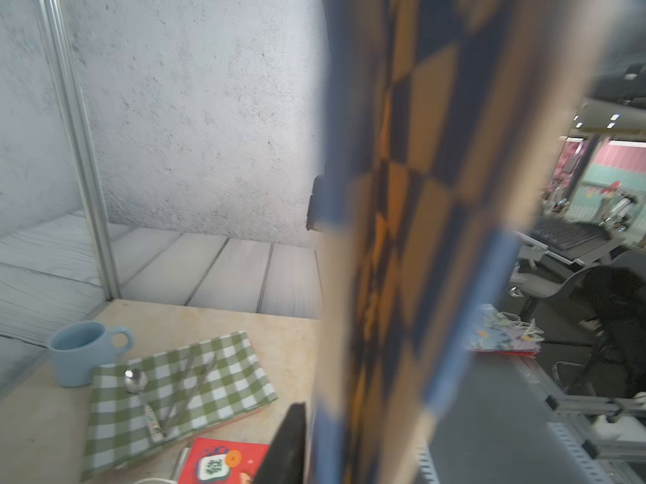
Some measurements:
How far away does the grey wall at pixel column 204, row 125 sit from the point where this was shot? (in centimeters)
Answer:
Approximately 67.3 cm
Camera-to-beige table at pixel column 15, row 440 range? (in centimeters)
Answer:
Approximately 43.4 cm
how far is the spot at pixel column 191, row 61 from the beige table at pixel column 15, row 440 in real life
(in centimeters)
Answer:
Approximately 73.1 cm
